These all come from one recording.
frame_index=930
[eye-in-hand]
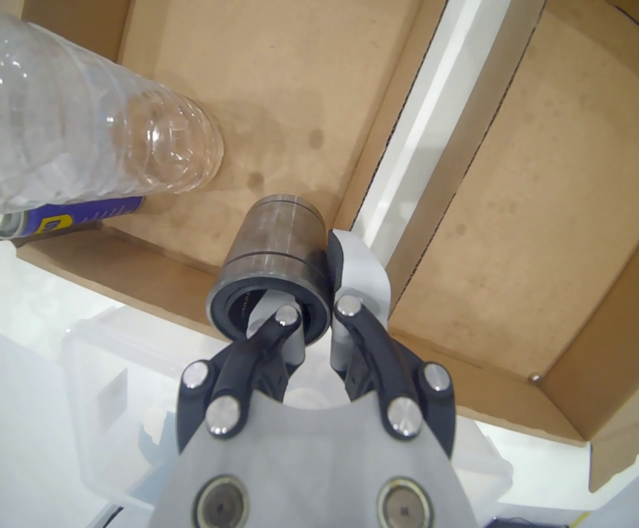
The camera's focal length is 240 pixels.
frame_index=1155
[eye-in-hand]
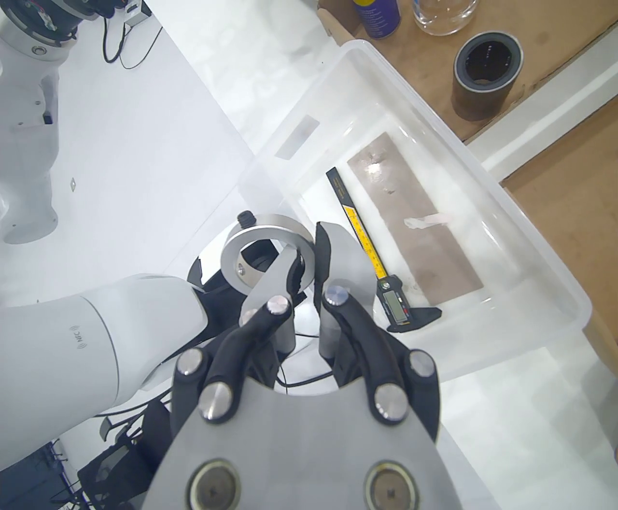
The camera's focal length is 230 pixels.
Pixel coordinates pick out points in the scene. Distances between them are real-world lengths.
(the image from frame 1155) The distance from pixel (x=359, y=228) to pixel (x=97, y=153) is 281.1 centimeters.
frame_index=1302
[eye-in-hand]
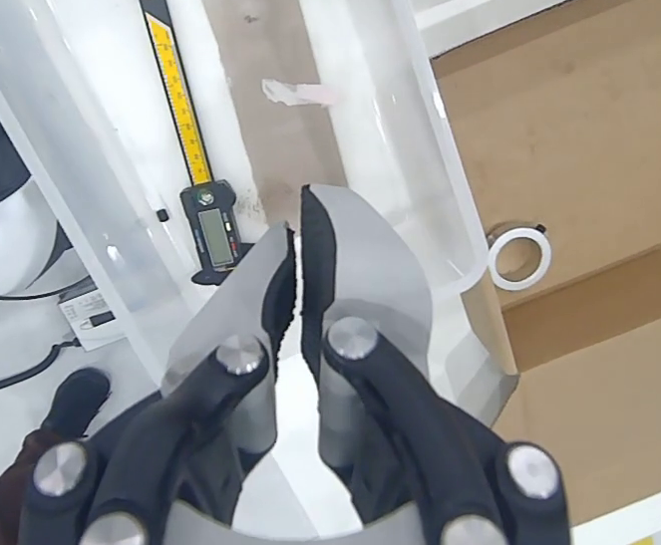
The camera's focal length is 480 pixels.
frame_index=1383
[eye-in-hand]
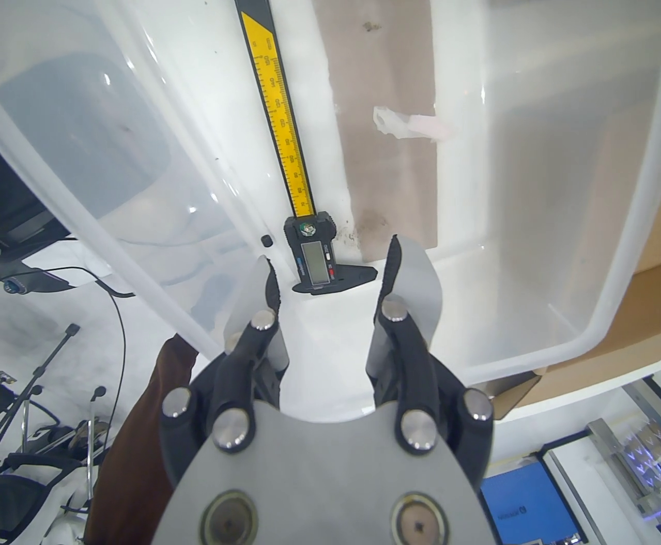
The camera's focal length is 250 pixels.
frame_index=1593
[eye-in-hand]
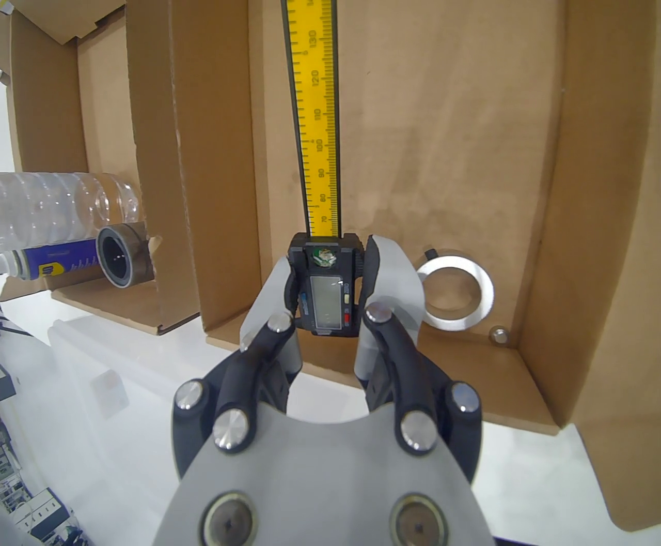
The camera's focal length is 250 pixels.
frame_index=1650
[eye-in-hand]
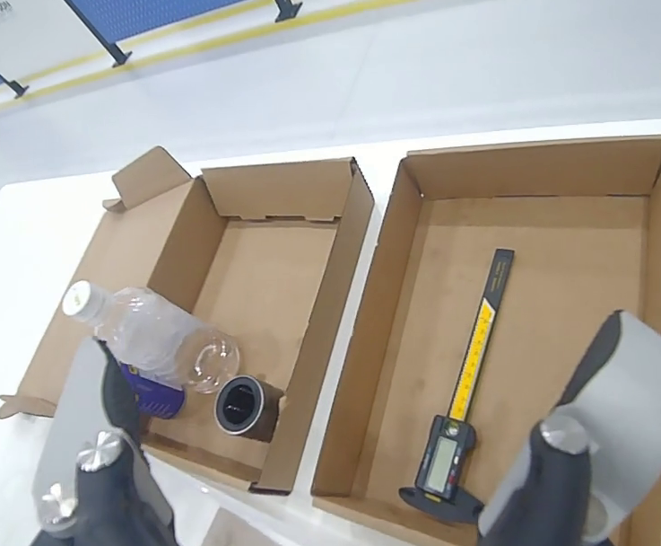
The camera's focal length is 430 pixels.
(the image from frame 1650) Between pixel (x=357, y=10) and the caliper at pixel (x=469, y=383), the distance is 233.5 centimeters.
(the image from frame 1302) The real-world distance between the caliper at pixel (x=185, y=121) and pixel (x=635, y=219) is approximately 33.8 centimeters.
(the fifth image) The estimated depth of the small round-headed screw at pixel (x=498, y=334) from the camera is 15.6 centimeters.
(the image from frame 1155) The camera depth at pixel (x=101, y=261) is 219.3 centimeters.
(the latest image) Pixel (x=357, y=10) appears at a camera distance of 222.6 centimeters.
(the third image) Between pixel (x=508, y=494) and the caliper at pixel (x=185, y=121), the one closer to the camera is pixel (x=508, y=494).
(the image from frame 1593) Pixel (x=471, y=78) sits 13.5 centimeters from the camera.
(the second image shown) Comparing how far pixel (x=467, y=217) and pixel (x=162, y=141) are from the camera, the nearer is pixel (x=467, y=217).
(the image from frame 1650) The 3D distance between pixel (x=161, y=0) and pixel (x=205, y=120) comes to 101.7 centimeters.
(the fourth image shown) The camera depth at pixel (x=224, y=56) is 12.0 centimeters.
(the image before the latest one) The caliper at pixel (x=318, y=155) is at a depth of 9.7 centimeters.
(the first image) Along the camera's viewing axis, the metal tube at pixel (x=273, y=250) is 10.3 centimeters out.
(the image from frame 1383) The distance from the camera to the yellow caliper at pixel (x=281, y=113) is 13.2 centimeters.
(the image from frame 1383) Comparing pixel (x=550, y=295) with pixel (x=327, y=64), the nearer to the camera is pixel (x=327, y=64).
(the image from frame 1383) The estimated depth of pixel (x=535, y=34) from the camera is 9.2 centimeters.
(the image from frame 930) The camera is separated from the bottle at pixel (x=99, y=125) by 8.2 centimeters.
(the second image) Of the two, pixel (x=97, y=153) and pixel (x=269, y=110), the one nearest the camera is pixel (x=269, y=110).
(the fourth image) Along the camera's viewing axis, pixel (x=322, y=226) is 17.0 centimeters out.
